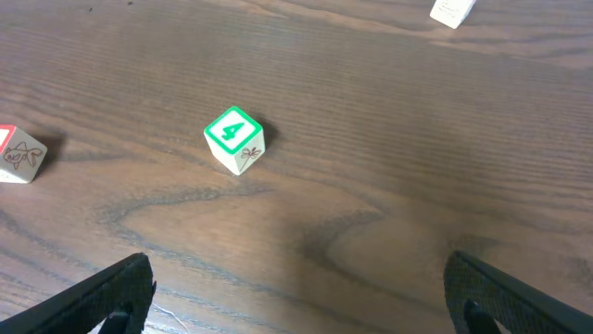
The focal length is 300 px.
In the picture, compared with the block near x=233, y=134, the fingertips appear lower.
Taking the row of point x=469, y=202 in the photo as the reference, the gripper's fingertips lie below it.
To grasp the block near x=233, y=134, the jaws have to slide left.
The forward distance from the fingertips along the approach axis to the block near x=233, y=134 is 0.118 meters.
